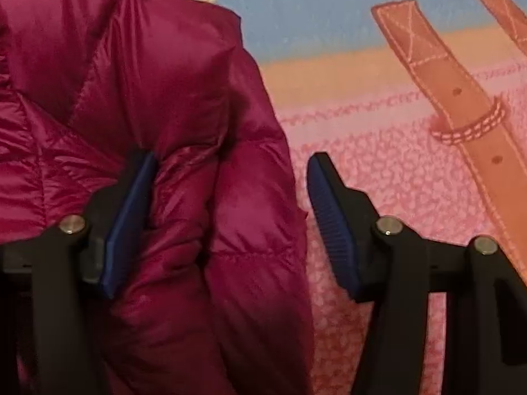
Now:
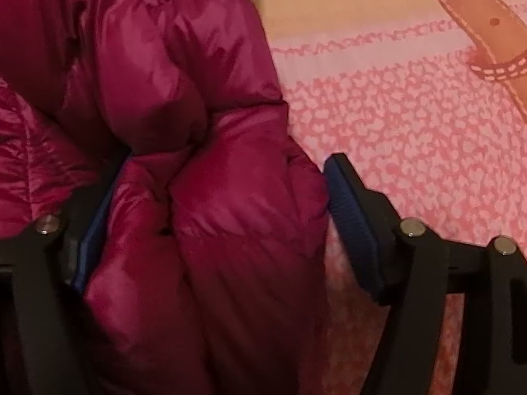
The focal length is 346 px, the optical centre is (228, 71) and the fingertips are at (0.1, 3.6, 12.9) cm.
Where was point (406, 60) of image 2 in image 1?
[377, 128]
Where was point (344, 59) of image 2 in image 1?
[327, 128]
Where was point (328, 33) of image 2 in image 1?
[314, 105]
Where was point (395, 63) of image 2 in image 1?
[368, 131]
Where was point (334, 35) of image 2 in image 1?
[319, 106]
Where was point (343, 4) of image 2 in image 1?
[327, 79]
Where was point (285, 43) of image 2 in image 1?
[279, 114]
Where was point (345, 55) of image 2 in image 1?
[328, 125]
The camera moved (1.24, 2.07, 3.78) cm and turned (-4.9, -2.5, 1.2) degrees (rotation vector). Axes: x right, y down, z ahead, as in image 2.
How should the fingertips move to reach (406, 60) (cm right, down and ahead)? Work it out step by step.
Same point in image 1: (377, 128)
Lens distortion: too large to triangulate
Estimated depth ~ 14.5 cm
Right of the camera ~ 8.3 cm
Down from the camera ~ -0.5 cm
Offset = (right, down, depth) - fingertips = (8.3, -0.5, 14.5) - (0.1, 3.6, 12.9) = (8.2, -4.1, 1.6) cm
Would the fingertips close on that exact spot? no
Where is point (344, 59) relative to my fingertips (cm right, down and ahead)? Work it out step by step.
Same point in image 1: (327, 128)
Lens distortion: too large to triangulate
Estimated depth ~ 15.2 cm
Right of the camera ~ 5.3 cm
Down from the camera ~ -0.5 cm
Offset = (right, down, depth) - fingertips = (5.3, -0.5, 15.2) - (0.1, 3.6, 12.9) = (5.2, -4.1, 2.3) cm
Would the fingertips close on that exact spot? no
